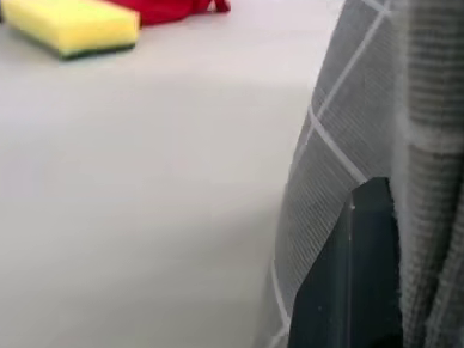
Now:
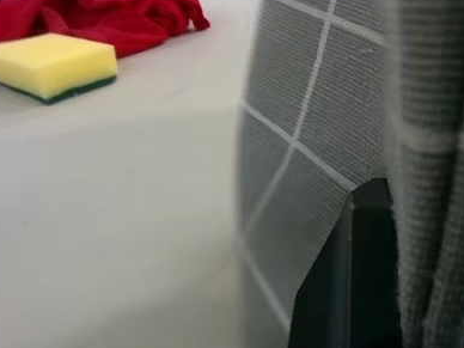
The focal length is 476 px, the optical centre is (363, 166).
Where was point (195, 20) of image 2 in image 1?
[218, 2]
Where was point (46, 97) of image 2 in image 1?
[63, 54]
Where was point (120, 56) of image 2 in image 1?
[141, 25]
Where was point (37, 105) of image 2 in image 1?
[52, 60]
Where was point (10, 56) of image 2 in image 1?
[30, 8]
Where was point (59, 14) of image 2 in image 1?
out of view
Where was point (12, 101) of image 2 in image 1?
[27, 52]
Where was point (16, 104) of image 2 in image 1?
[31, 56]
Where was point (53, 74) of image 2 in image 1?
[73, 32]
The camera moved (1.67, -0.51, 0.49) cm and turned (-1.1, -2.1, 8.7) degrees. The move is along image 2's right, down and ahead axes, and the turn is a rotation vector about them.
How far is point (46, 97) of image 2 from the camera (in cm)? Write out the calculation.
Match in image 1: (63, 54)
Lens distortion: too large to triangulate
Depth by eye ~ 35.8 cm
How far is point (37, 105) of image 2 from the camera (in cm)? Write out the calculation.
Match in image 1: (52, 60)
Lens distortion: small
With the camera's turn undone = (52, 60) rotated by (1.1, 2.1, -8.7) degrees = (63, 99)
Disparity in x = 63 - 37 = 26 px
Pixels from centre = 63 - 363 = -300 px
Depth = (focal length * move right - pixels from centre * move ahead) / disparity = (476 * 1.67 - (-300) * 0.49) / 26 = (794.92 - (-147)) / 26 = 941.92 / 26 = 36.2 cm
